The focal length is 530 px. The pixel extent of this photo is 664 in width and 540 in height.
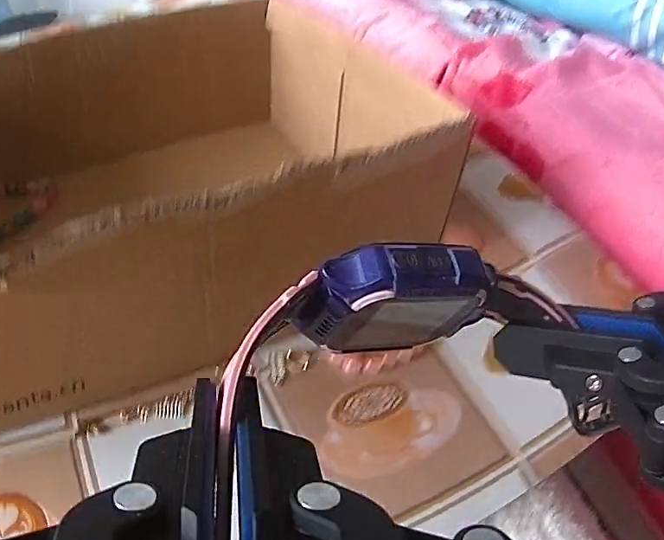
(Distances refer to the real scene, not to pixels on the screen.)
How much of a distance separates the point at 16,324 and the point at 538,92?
0.463 metres

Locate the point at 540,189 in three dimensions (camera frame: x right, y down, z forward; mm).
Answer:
(180, -66, 425)

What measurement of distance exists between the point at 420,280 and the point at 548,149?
1.144 ft

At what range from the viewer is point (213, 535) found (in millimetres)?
79

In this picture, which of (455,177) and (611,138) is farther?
(611,138)

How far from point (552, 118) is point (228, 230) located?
355mm

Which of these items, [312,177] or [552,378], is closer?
[552,378]

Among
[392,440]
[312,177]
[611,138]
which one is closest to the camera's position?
[312,177]

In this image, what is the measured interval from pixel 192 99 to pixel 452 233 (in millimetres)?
223

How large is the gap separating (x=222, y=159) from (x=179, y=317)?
19.8 cm

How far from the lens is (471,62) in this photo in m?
0.496

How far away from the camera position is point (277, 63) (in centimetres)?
40.4

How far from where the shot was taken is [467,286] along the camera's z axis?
14.3 cm

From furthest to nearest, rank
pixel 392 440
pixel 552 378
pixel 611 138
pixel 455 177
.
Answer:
pixel 611 138, pixel 455 177, pixel 392 440, pixel 552 378

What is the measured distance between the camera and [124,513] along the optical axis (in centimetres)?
7.2

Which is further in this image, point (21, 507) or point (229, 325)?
point (229, 325)

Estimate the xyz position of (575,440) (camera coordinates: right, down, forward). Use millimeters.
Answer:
(132, 87, 250)

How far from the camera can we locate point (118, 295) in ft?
0.649

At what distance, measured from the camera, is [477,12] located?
0.645m

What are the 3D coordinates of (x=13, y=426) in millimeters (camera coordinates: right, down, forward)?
(-150, 77, 215)

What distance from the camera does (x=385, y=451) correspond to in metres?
0.238

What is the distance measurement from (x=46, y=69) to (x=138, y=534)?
0.347m

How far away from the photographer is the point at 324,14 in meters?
0.630
